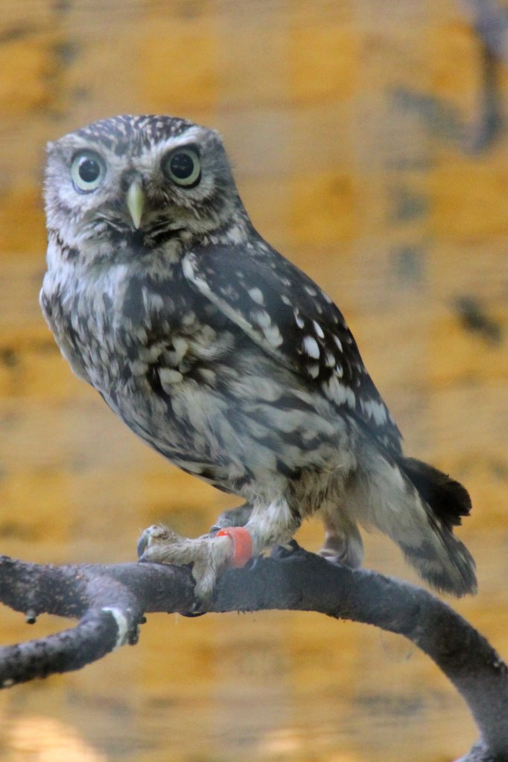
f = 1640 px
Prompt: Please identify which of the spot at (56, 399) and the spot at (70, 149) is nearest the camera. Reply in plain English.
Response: That's the spot at (70, 149).

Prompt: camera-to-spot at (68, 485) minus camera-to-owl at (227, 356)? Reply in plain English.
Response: Close to 209 millimetres.

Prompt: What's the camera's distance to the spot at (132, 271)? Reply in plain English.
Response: The spot at (132, 271) sits about 577 millimetres away.

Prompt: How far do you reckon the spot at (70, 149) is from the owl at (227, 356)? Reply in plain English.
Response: Close to 95 millimetres.

